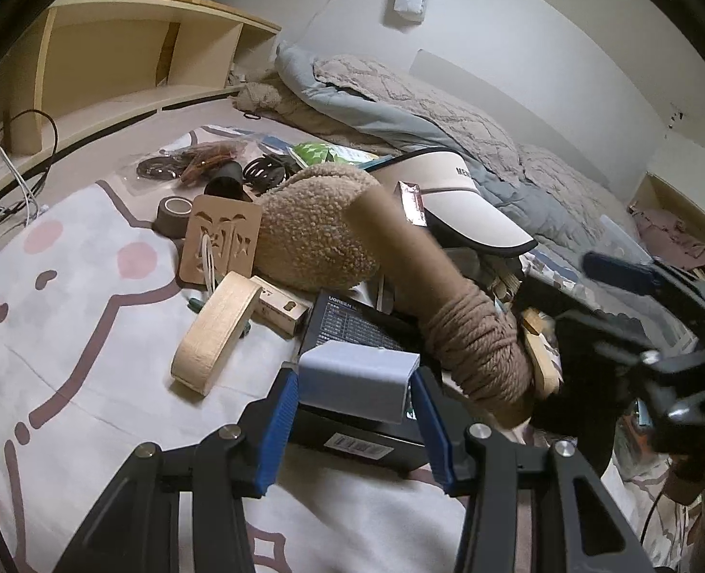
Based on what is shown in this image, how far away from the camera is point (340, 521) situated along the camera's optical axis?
0.124 metres

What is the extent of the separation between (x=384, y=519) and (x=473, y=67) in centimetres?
135.3

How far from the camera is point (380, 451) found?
0.147 meters

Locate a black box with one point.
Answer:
(355, 336)

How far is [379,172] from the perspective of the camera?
1.051ft

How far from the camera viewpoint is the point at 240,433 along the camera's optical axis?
7.2 cm

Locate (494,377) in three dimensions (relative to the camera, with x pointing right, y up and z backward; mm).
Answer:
(95, -59, -174)

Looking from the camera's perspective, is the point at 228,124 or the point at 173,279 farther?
the point at 228,124

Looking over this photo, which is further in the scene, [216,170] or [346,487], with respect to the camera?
[216,170]

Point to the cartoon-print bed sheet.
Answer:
(91,307)

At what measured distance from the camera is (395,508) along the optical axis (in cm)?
14.0

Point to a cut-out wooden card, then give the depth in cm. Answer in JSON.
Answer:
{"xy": [220, 240], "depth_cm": 22.4}

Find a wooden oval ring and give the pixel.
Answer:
[216, 327]

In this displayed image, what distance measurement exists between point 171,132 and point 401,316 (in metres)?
0.522

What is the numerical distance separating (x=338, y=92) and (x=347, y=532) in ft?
2.741

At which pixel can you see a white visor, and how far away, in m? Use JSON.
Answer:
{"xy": [470, 211], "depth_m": 0.296}

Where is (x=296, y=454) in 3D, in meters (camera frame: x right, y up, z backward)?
(-0.033, -0.097, -0.150)

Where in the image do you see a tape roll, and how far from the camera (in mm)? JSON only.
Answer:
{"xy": [175, 211], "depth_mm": 231}

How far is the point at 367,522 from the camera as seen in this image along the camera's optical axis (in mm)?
128

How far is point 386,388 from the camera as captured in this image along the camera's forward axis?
11.2 cm

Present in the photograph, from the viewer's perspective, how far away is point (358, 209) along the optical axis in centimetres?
19.0

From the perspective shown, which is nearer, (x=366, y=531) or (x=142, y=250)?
(x=366, y=531)

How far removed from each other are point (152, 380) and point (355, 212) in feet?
0.559
